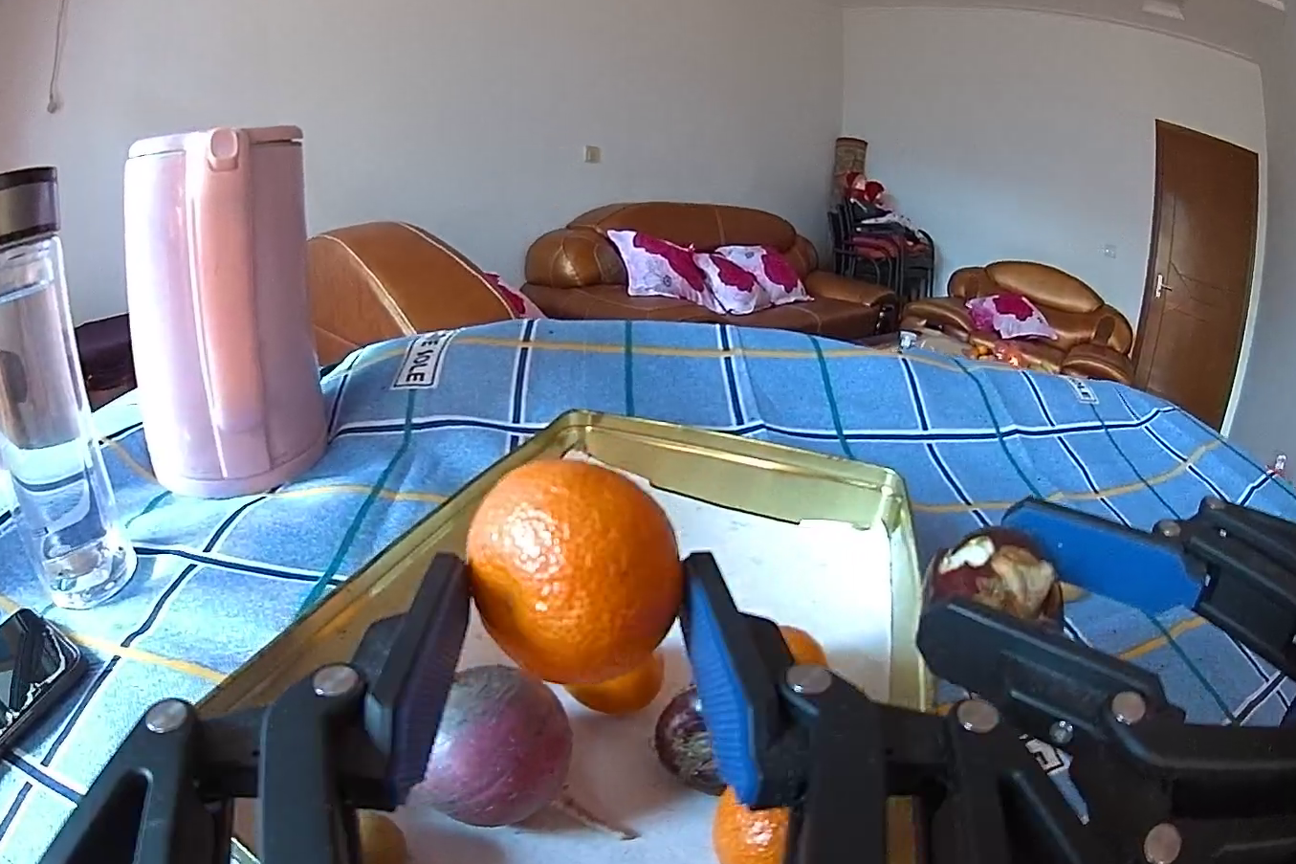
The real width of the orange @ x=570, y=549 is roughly 4.0 centimeters.
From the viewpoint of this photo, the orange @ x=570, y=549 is 10.3 centimeters away.
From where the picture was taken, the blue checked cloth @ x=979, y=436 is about 38.3 centimeters away.
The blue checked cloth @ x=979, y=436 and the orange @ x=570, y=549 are 42.8 centimeters apart.
